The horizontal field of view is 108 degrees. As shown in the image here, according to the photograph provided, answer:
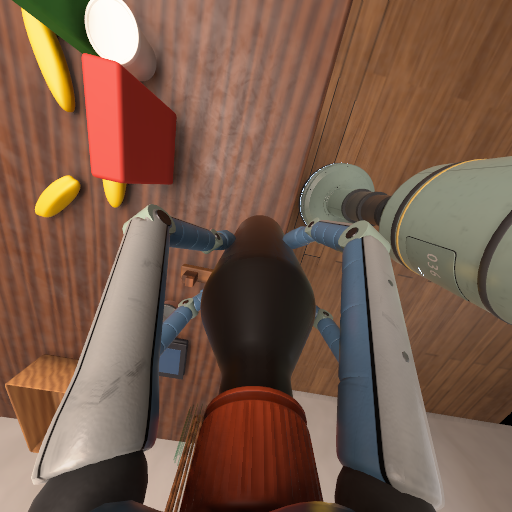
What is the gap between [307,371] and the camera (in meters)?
1.993

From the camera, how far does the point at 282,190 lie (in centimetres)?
54.9

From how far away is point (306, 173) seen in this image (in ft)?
4.290

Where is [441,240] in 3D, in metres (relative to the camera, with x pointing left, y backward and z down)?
(-0.355, -0.352, -0.030)

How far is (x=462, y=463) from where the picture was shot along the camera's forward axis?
5.883ft

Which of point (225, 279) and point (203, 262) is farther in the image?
point (203, 262)

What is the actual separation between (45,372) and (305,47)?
1.376 metres

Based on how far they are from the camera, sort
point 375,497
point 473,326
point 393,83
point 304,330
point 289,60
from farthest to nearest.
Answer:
point 473,326 > point 393,83 > point 289,60 > point 304,330 > point 375,497

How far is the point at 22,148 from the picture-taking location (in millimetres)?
518

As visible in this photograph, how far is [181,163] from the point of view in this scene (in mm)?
527

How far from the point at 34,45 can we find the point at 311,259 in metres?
1.559

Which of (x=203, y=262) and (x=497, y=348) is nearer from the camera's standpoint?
(x=203, y=262)

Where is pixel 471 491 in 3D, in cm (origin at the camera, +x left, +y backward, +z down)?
(-188.6, -161.1, 206.1)

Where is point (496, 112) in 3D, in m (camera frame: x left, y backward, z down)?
(-1.531, -1.172, -0.914)

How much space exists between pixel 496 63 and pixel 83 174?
219.8 cm

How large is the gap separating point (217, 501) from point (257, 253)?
0.274 feet

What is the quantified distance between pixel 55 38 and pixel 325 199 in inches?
44.16

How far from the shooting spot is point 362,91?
3.746 ft

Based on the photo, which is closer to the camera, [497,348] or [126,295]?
[126,295]

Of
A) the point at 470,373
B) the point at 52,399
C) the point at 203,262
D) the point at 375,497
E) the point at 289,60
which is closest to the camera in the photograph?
the point at 375,497

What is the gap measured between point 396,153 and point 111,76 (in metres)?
1.590

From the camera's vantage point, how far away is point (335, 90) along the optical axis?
1.141 m

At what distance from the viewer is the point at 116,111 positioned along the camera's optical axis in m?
0.303
